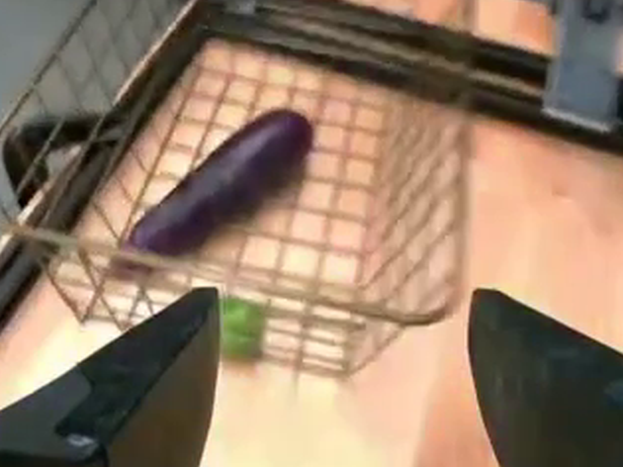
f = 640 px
How far from the camera would you say the basket located at column 246, row 137 is? (Unit: cm) Don't use digits.
forty-one centimetres
camera to the purple eggplant located at column 222, row 181 distance pls
(Unit: cm) Don't use digits.
forty centimetres
What is the distance between the camera and pixel column 327, row 119? (Unit: cm) Don't use digits.
forty-nine centimetres
How far off is pixel column 167, row 204 from whoever took this picture? (Unit: cm) Don't use digits.
thirty-nine centimetres
